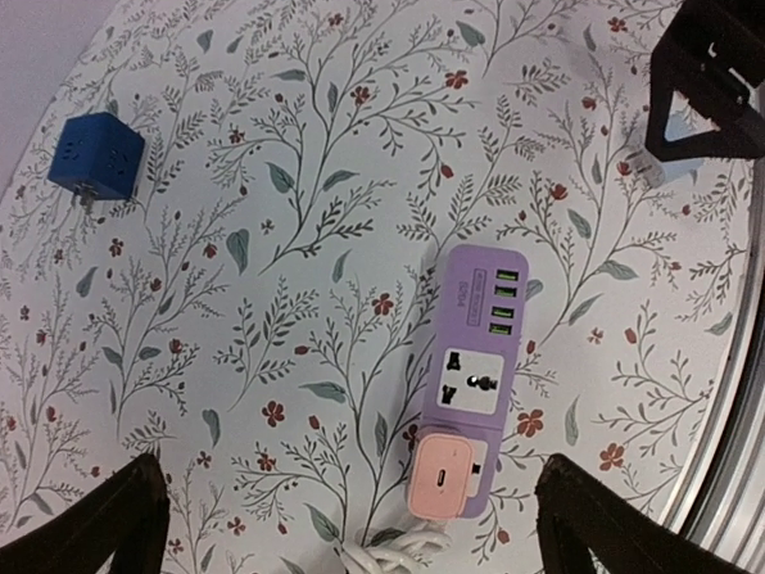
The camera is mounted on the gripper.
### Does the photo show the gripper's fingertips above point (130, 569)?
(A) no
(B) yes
B

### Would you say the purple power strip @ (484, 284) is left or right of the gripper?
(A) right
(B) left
A

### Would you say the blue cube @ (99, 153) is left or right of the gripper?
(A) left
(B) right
A

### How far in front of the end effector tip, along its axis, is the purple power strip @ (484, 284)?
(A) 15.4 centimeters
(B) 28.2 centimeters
A

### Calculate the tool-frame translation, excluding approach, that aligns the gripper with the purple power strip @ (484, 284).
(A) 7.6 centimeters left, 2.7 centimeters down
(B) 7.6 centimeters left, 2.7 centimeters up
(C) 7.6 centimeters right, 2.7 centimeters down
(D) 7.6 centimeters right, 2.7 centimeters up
C

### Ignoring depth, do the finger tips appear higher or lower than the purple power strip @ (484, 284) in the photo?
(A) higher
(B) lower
B

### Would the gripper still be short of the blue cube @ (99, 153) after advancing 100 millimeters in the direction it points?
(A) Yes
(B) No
A

